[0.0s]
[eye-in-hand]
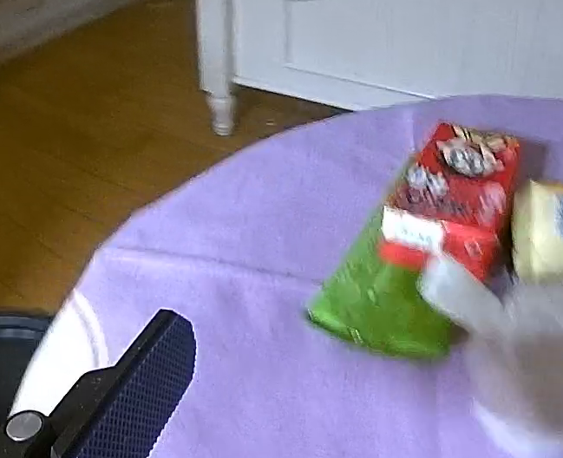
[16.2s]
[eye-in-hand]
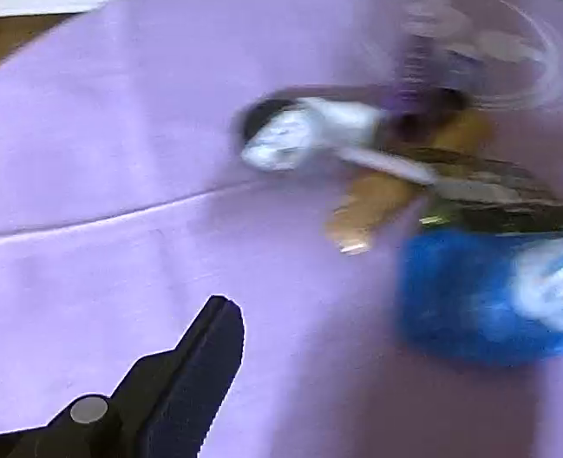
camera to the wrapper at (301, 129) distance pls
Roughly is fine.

approx. 22 centimetres

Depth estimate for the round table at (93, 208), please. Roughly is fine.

approx. 22 centimetres

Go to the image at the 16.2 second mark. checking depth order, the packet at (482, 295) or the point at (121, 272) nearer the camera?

the packet at (482, 295)

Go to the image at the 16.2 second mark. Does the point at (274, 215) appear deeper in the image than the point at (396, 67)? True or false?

false

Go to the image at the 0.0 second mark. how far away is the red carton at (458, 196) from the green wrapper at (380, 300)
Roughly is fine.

approx. 6 centimetres

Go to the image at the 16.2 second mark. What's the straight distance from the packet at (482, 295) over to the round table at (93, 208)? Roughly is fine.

approx. 16 centimetres

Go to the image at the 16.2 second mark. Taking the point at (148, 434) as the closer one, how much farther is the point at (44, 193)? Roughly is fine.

approx. 14 centimetres

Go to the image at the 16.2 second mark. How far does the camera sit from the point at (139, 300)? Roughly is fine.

approx. 19 centimetres

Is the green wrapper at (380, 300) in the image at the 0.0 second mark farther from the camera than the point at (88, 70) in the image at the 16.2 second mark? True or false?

false

